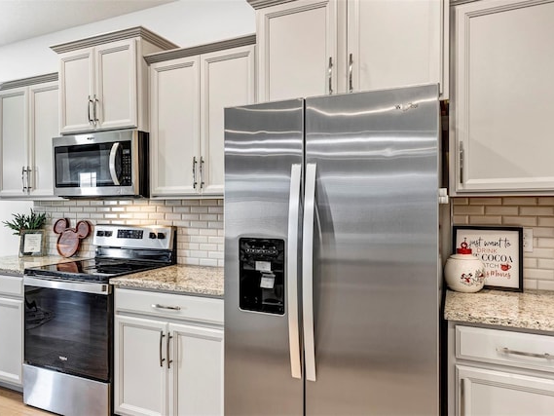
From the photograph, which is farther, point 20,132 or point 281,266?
point 20,132

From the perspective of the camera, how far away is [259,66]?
7.23 ft

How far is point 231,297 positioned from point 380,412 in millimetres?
793

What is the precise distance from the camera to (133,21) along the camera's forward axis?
10.5ft

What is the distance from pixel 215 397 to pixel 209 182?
4.00ft

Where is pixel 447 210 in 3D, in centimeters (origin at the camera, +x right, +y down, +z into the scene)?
(95, 2, 219)

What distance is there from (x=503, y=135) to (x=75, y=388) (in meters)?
2.73

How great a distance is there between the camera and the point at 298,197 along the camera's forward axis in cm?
166

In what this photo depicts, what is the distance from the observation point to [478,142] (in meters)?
1.84

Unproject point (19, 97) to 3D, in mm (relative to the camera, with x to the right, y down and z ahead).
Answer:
(-2065, -885, 3225)

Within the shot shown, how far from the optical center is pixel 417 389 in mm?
1529

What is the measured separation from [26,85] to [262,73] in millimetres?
2153

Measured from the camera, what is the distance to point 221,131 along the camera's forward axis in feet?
8.04

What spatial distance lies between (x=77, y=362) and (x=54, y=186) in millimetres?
1268

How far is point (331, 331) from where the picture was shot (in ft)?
5.40

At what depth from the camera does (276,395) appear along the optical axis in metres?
1.76

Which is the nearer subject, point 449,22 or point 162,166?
point 449,22

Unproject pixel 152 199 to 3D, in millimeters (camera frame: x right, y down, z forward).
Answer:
(-836, -59, 2678)

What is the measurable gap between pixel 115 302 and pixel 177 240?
0.72 meters

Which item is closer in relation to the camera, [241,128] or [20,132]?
[241,128]

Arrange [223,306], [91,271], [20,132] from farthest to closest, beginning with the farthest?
[20,132] → [91,271] → [223,306]

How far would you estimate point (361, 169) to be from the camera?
5.24ft

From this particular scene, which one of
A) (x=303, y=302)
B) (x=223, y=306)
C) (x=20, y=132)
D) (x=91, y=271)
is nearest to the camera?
(x=303, y=302)
